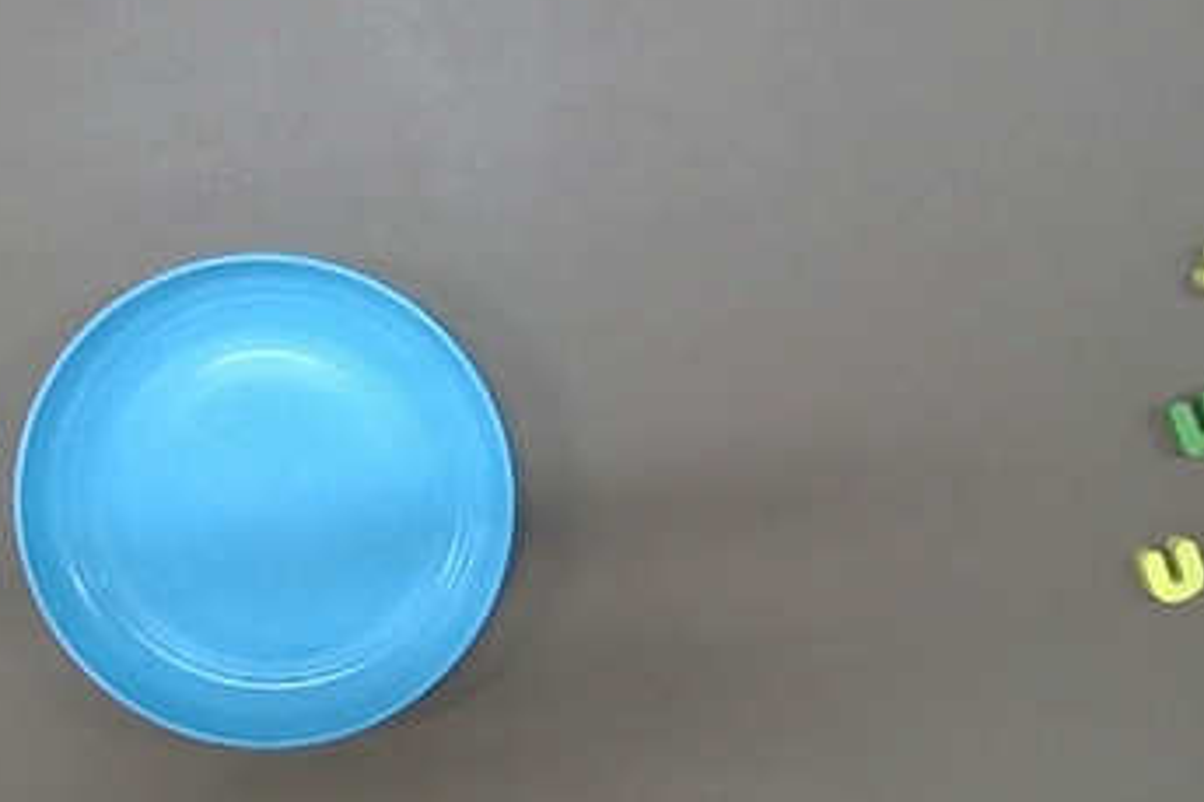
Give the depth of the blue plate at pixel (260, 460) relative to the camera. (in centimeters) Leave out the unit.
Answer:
55.3
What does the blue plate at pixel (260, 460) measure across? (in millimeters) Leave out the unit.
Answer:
196
